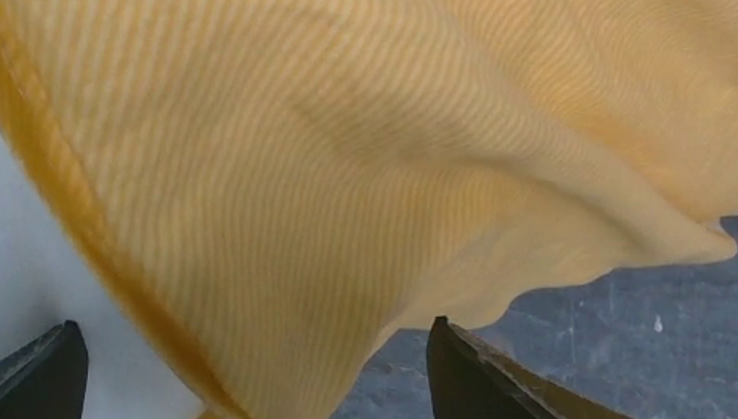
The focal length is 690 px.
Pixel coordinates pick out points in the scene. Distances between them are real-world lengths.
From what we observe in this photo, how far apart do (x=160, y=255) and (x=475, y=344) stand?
0.064 meters

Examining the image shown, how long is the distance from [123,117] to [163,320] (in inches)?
1.73

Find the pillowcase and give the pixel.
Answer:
[390, 117]

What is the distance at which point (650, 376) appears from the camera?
0.445m

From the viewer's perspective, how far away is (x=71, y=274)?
142mm

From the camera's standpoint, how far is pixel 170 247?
138 millimetres

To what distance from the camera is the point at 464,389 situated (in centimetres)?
12.5

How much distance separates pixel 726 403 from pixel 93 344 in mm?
450

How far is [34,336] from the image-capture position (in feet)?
0.475

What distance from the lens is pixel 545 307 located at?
407mm

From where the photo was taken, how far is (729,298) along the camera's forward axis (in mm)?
489

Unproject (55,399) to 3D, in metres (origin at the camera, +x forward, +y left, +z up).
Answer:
(0.116, 0.056, -0.034)

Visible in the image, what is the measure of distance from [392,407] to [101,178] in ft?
0.836

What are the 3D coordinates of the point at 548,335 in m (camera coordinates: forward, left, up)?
(0.407, -0.100, -0.072)

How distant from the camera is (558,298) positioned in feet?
1.354
